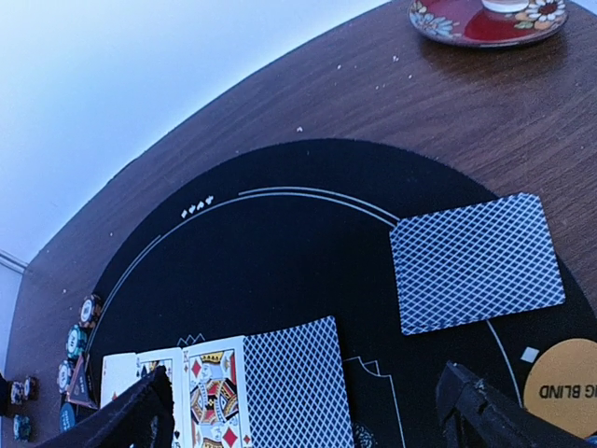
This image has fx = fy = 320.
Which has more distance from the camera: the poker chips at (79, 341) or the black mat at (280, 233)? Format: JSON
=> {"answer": "poker chips"}
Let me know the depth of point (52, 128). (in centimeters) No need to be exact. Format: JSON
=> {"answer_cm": 38}
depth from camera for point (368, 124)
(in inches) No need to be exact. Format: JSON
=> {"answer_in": 9}
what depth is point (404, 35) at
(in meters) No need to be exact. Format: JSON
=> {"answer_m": 0.27}
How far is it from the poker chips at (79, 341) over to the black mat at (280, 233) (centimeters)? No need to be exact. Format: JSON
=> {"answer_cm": 27}
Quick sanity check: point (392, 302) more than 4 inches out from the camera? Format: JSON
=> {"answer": true}
